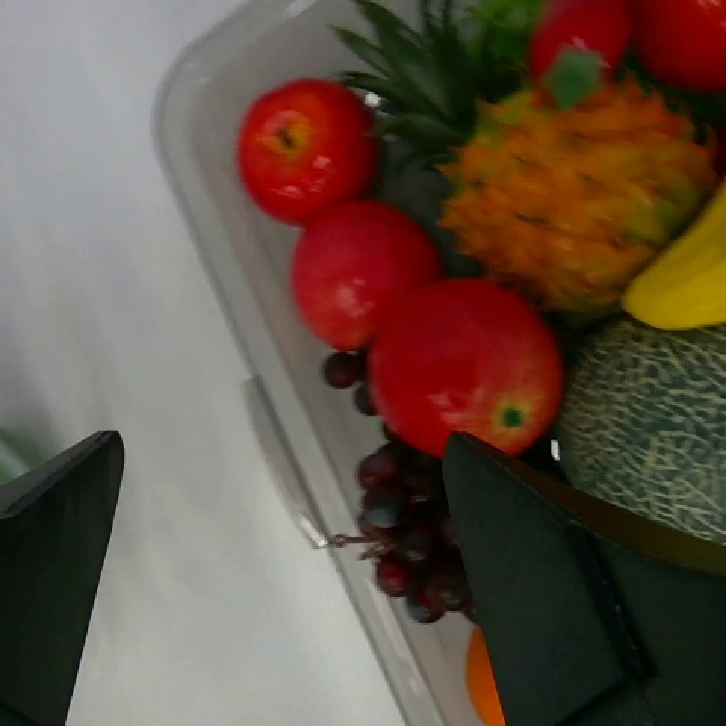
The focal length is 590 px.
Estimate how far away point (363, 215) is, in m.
0.29
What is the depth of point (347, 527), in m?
0.28
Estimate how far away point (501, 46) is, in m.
0.28
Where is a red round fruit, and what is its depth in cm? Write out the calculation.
Location: (306, 147)
Edge pixels: (243, 177), (373, 116)
Size in the image = √((373 - 243)² + (177 - 116)²) = 144 px
Real size ≈ 7.3 cm
Distance from the camera = focal length · real size / size in the image = 590 · 7.3 / 144 = 29.9 cm
